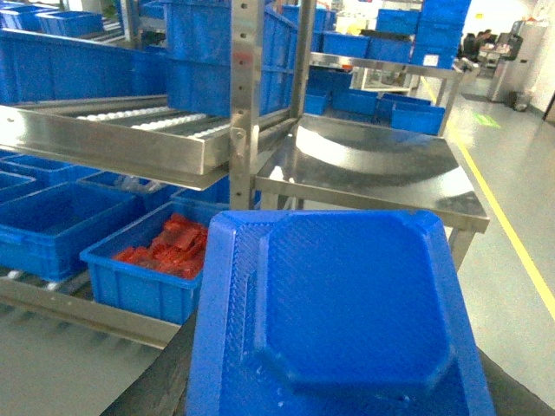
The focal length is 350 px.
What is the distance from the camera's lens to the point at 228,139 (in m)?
0.783

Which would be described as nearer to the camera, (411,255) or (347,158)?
(411,255)

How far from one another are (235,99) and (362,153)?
1.561ft

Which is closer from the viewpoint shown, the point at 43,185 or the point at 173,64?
the point at 173,64

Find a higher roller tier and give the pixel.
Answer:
[148, 126]

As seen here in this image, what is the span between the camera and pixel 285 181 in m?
0.853

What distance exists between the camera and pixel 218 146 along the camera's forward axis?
2.416ft

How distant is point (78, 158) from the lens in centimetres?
75.0

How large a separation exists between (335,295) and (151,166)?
732 mm

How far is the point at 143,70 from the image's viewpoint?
1188 millimetres

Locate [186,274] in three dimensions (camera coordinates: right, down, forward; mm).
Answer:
(-305, 177, 1069)

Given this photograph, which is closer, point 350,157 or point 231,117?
point 231,117

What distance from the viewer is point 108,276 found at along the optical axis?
3.169 feet

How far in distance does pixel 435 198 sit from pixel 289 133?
0.533 meters

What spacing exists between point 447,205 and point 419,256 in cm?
83.2

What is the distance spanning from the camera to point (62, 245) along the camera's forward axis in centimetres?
106.8

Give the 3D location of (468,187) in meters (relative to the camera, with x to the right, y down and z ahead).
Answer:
(0.476, -0.075, 0.912)

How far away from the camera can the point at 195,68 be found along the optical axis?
1.120 metres
